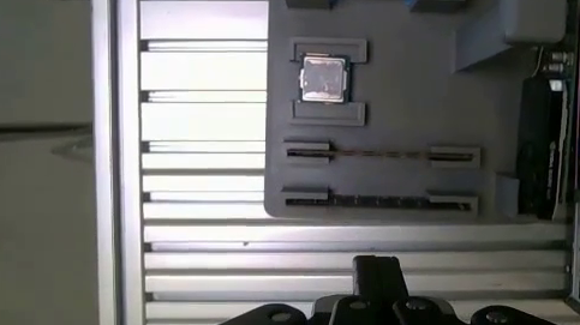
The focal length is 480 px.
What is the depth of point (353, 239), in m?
0.375
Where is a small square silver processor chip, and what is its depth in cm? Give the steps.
Pixel: (324, 73)
Endpoints: (299, 79), (347, 79)
Apparent span = 347 - 299 = 48 px
Actual span ≈ 3.5 cm
Depth = focal length * actual span / apparent span = 480 * 3.5 / 48 = 35.0 cm
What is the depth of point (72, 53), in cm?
115.0
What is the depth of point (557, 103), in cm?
29.1
